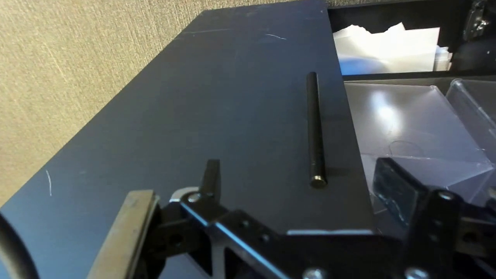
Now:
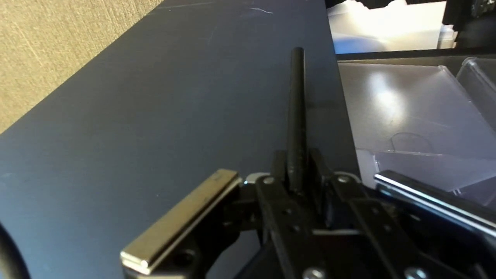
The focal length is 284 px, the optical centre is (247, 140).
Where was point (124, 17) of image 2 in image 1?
[146, 38]
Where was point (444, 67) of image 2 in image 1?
[435, 87]
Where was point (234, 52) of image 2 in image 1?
[255, 74]
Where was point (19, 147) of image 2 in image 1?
[87, 151]
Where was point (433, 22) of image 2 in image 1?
[428, 45]
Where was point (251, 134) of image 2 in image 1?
[276, 141]
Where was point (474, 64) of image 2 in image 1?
[460, 84]
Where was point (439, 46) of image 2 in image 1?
[435, 66]
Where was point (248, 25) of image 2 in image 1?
[265, 50]
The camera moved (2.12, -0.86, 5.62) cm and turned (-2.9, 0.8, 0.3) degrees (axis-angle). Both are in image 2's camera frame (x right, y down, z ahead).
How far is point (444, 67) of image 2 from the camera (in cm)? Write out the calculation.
Same point in image 1: (435, 87)
Lens distortion: small
Corrected for the turn = (435, 87) rotated by (2.9, -0.8, -0.3) degrees = (431, 72)
Parallax in x = 431 - 444 = -13 px
Pixels from centre = 431 - 247 = 184 px
Depth = (focal length · move right - pixels from centre · move ahead) / parallax = (284 · 2.12 - 184 · 5.62) / (-13) = (602.08 - 1034.08) / (-13) = -432 / (-13) = 33.2 cm
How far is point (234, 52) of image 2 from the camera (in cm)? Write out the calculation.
Same point in image 1: (255, 74)
Lens distortion: small
Corrected for the turn = (255, 74) rotated by (2.9, -0.8, -0.3) degrees = (251, 59)
Parallax in x = 251 - 234 = 17 px
Pixels from centre = 251 - 247 = 4 px
Depth = (focal length · move right - pixels from centre · move ahead) / parallax = (284 · 2.12 - 4 · 5.62) / 17 = (602.08 - 22.48) / 17 = 579.6 / 17 = 34.1 cm
